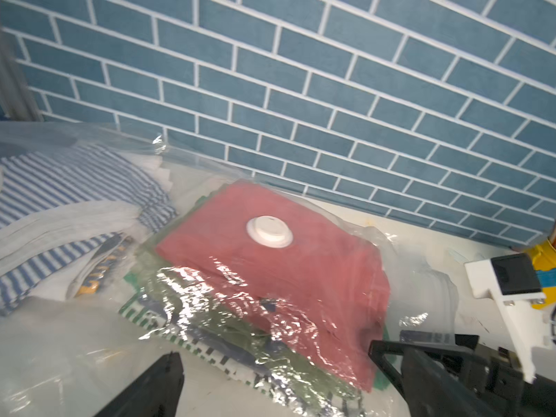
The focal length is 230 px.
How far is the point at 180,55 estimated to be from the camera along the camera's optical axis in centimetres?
38.8

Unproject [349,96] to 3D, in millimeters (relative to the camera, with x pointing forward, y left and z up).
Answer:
(405, -125, 182)

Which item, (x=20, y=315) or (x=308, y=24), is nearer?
(x=20, y=315)

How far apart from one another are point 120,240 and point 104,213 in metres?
0.040

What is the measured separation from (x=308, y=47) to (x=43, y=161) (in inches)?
16.41

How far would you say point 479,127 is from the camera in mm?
418

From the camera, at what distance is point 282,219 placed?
0.300 metres

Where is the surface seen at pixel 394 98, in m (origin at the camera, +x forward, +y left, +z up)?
(0.400, -0.204, 0.179)

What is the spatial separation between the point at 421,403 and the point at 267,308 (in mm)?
157

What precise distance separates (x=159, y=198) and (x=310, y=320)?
0.994 feet

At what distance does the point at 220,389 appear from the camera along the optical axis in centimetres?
23.7

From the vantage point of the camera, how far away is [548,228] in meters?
0.550

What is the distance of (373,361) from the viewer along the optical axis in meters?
0.202

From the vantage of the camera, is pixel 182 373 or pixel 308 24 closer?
pixel 182 373

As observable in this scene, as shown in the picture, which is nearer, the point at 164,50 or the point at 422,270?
the point at 164,50

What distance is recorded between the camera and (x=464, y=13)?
32.2cm

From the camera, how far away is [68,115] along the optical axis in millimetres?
470

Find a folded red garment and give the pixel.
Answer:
[290, 259]
